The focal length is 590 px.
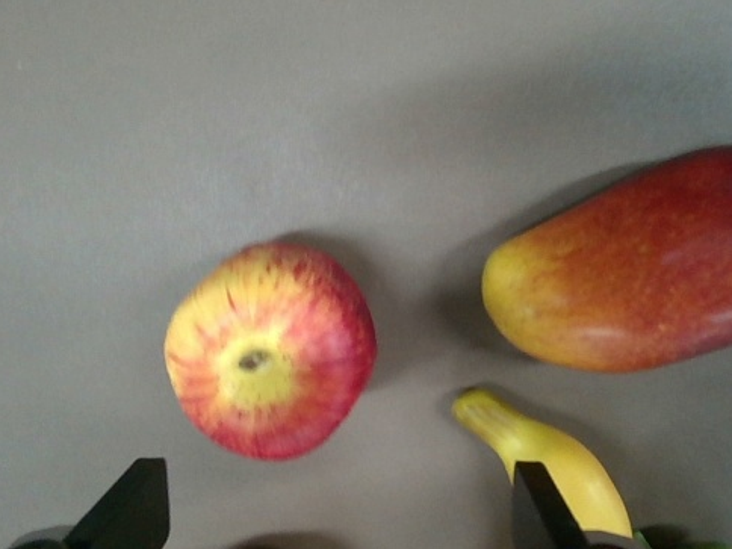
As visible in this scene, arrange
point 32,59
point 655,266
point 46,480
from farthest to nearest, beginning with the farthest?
1. point 46,480
2. point 32,59
3. point 655,266

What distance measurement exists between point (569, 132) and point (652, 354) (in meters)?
0.089

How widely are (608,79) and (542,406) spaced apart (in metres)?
0.133

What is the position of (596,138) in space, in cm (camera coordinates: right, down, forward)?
(8.8, -5.2, 22.1)

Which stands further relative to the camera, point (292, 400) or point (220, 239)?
point (220, 239)

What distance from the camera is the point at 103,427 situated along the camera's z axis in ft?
0.878

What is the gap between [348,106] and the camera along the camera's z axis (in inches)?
9.02

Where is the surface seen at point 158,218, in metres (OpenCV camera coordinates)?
(-0.087, -0.023, 0.246)

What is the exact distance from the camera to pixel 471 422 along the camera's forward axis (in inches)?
9.29

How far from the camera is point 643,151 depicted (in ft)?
0.723

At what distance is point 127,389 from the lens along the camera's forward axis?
26.3 cm

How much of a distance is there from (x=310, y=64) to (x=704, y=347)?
0.173 m

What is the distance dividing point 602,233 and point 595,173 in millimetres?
48

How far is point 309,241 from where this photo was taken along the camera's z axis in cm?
24.2

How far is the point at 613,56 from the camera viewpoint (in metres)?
0.215

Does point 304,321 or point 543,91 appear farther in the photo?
point 543,91

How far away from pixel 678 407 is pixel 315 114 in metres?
0.191

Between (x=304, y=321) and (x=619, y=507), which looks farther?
(x=619, y=507)

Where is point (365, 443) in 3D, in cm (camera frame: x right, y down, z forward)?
(0.0, 7.4, 25.6)

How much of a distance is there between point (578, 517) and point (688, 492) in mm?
64

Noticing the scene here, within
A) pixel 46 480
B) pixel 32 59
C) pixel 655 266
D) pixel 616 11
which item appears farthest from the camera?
pixel 46 480

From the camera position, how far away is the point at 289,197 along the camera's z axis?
239mm

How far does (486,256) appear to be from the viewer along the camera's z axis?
235 mm
